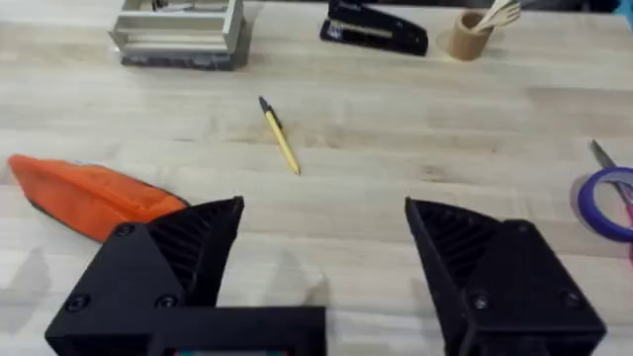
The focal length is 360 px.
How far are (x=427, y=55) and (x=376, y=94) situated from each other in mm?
123

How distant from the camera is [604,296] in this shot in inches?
17.24

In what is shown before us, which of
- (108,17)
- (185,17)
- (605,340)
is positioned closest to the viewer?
(605,340)

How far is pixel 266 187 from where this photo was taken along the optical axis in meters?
0.51

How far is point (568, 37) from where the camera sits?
2.067 feet

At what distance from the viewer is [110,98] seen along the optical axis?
1.911ft

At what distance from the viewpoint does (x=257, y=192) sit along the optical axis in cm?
50.5

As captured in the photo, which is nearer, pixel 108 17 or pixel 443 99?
pixel 443 99

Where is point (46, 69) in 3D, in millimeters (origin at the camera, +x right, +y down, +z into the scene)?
(-464, -174, 612)

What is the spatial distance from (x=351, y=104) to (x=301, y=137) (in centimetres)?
9.9

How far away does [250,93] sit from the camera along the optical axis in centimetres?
58.4

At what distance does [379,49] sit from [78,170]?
0.48m

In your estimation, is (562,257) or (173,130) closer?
(562,257)

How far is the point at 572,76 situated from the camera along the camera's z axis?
1.931 ft

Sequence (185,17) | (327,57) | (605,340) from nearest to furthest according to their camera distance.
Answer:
(605,340) → (185,17) → (327,57)

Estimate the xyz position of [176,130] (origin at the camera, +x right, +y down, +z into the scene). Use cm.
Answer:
(-22.1, -6.5, 55.4)

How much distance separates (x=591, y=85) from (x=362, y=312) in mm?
515

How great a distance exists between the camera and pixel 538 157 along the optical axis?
0.52 m

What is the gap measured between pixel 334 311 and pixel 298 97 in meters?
0.33

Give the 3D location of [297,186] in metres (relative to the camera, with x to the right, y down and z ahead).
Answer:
(-0.033, 0.020, 0.508)

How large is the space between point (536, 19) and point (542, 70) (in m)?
0.12

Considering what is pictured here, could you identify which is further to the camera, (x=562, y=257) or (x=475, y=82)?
(x=475, y=82)

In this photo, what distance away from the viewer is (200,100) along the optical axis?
0.58m
